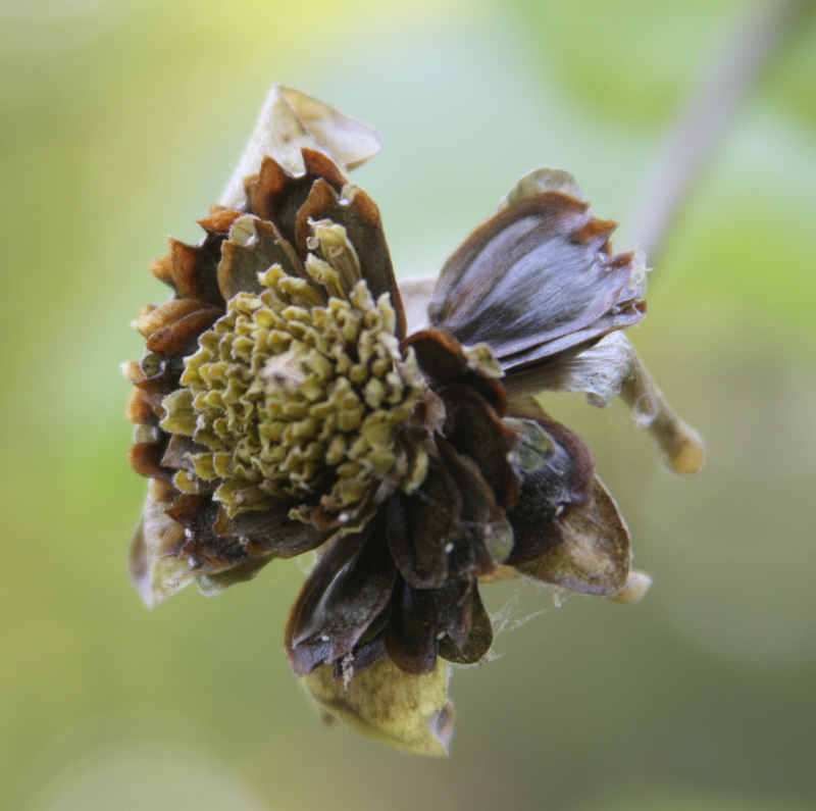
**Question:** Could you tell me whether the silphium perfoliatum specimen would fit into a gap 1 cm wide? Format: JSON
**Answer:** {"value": false}

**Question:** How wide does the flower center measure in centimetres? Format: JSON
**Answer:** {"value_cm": 1.2}

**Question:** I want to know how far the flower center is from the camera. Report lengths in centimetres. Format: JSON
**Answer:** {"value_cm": 5.1}

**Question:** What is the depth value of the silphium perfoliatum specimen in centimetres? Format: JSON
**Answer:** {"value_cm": 5.1}

